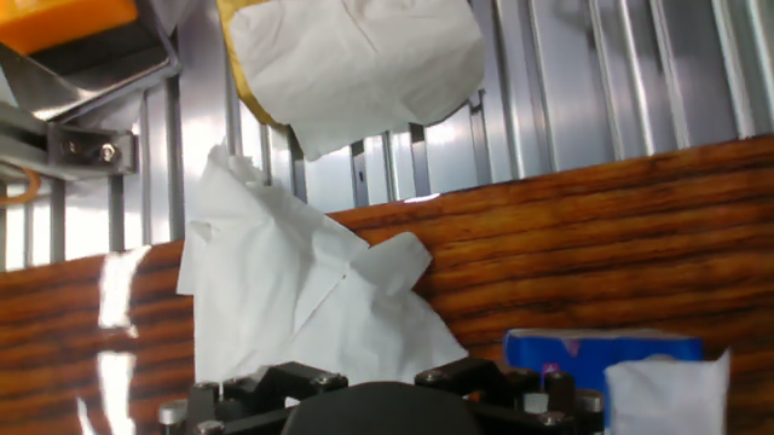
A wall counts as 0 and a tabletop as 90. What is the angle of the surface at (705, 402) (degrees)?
49°
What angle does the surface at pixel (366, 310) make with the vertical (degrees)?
86°
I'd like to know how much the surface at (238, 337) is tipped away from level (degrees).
21°
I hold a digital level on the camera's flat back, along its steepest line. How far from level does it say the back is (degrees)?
10°
